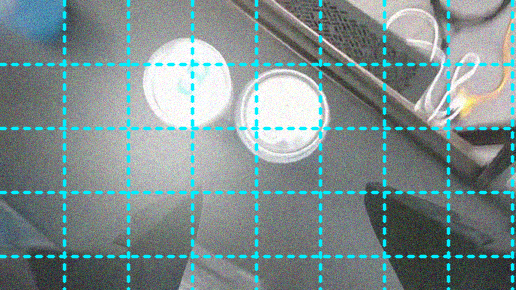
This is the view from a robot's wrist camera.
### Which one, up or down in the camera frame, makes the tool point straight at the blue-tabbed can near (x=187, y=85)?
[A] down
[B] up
[B] up

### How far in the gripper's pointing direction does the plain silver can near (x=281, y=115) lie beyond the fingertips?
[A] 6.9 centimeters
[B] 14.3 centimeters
[A] 6.9 centimeters

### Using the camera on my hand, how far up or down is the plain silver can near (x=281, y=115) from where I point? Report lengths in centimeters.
1.5 centimeters up

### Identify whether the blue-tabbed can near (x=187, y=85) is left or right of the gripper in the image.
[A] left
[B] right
[A] left

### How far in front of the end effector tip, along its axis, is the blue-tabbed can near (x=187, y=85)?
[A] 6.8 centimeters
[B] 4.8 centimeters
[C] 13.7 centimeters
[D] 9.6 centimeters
[A] 6.8 centimeters

